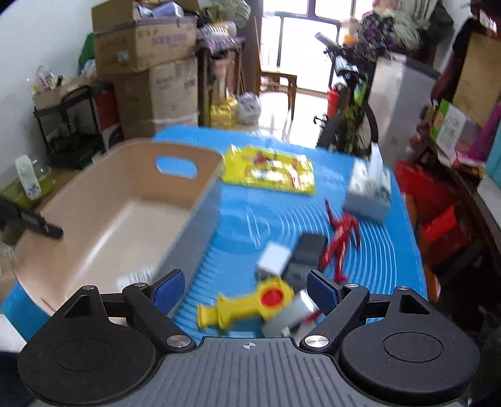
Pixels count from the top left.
Does the white cube fit in 8 cm of space side to side? -> yes
From the camera, how far is the white cube? -> roughly 31.8 cm
Please estimate how far the tissue pack near (x=369, y=188) lies from the red button near (x=272, y=297). -> roughly 28.6 cm
Tell me the distance from the camera to the yellow packet. -> roughly 49.9 cm
